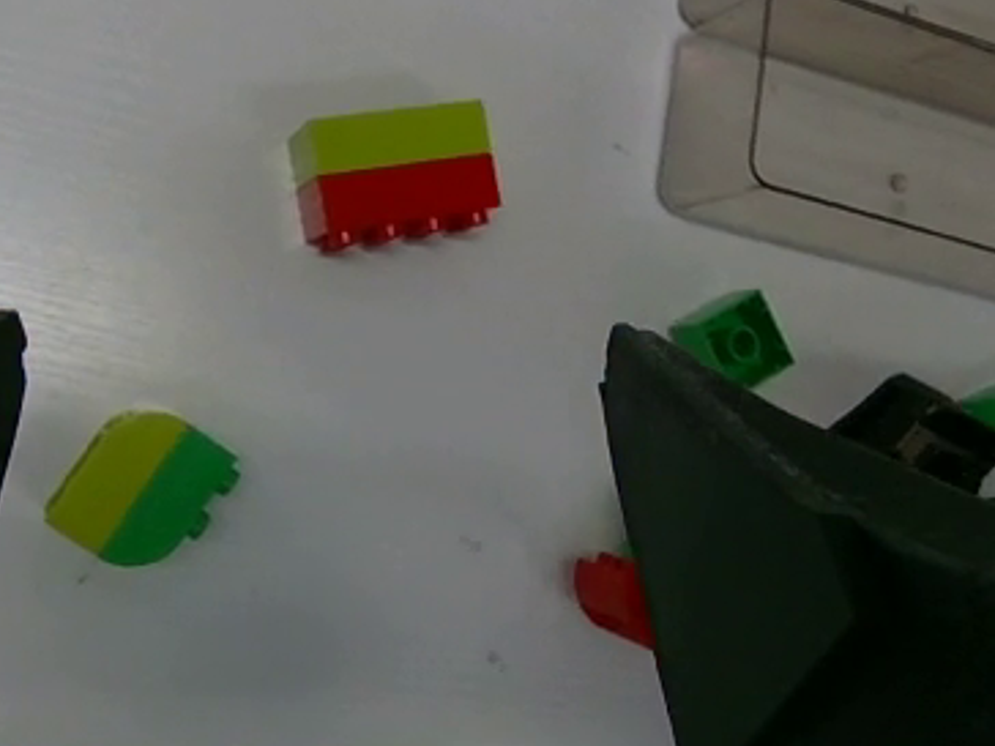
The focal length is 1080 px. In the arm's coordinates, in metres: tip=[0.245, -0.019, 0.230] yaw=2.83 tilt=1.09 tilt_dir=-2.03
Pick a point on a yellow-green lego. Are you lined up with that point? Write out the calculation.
Yellow-green lego: at (127, 501)
Spot straight below the gripper: (149, 392)
Error right in the image ≈ -0.008 m
Error up in the image ≈ -0.034 m
Image right, in the arm's axes = (cos(yaw), sin(yaw)) = (cos(2.83), sin(2.83)) = (-0.952, 0.307)
Image up, in the arm's axes = (-sin(yaw), cos(yaw)) = (-0.307, -0.952)
Move = error right × image right + error up × image up = -0.008 × (-0.952, 0.307) + (-0.034) × (-0.307, -0.952) = (0.018, 0.030) m
Target = tip + move = (0.245, -0.019) + (0.018, 0.030) = (0.263, 0.011) m
Distance to move = √(0.018² + 0.030²) = 0.035 m
Lined up (within 0.02 m)? 0.035 ≥ 0.02, so no
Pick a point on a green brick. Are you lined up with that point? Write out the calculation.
Green brick: at (728, 334)
Spot straight below the gripper: (149, 392)
Error right in the image ≈ 0.209 m
Error up in the image ≈ 0.023 m
Image right, in the arm's axes = (cos(yaw), sin(yaw)) = (cos(2.83), sin(2.83)) = (-0.952, 0.307)
Image up, in the arm's axes = (-sin(yaw), cos(yaw)) = (-0.307, -0.952)
Move = error right × image right + error up × image up = 0.209 × (-0.952, 0.307) + 0.023 × (-0.307, -0.952) = (-0.206, 0.042) m
Target = tip + move = (0.245, -0.019) + (-0.206, 0.042) = (0.039, 0.023) m
Distance to move = √((-0.206)² + 0.042²) = 0.210 m
Lined up (within 0.02 m)? 0.210 ≥ 0.02, so no
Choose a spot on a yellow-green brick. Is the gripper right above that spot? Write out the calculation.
Yellow-green brick: at (353, 143)
Spot straight below the gripper: (149, 392)
Error right in the image ≈ 0.061 m
Error up in the image ≈ 0.082 m
Image right, in the arm's axes = (cos(yaw), sin(yaw)) = (cos(2.83), sin(2.83)) = (-0.952, 0.307)
Image up, in the arm's axes = (-sin(yaw), cos(yaw)) = (-0.307, -0.952)
Move = error right × image right + error up × image up = 0.061 × (-0.952, 0.307) + 0.082 × (-0.307, -0.952) = (-0.083, -0.059) m
Target = tip + move = (0.245, -0.019) + (-0.083, -0.059) = (0.162, -0.078) m
Distance to move = √((-0.083)² + (-0.059)²) = 0.102 m
Lined up (within 0.02 m)? 0.102 ≥ 0.02, so no
